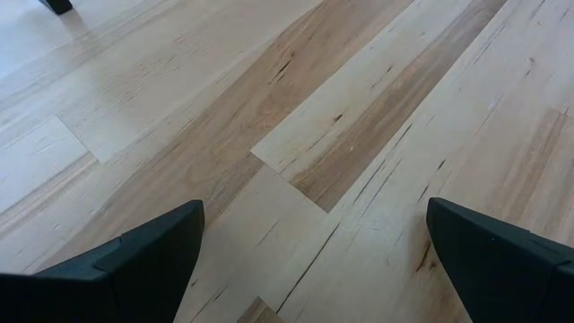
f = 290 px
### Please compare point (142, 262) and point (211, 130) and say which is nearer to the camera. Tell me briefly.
Point (142, 262), by the look of it.

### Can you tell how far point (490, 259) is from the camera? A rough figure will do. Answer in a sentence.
Its depth is about 76 mm.

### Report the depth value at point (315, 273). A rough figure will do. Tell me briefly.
Estimated at 108 mm.

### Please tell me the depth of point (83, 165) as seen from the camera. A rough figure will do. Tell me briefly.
130 mm.

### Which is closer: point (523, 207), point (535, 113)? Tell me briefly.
Going with point (523, 207).

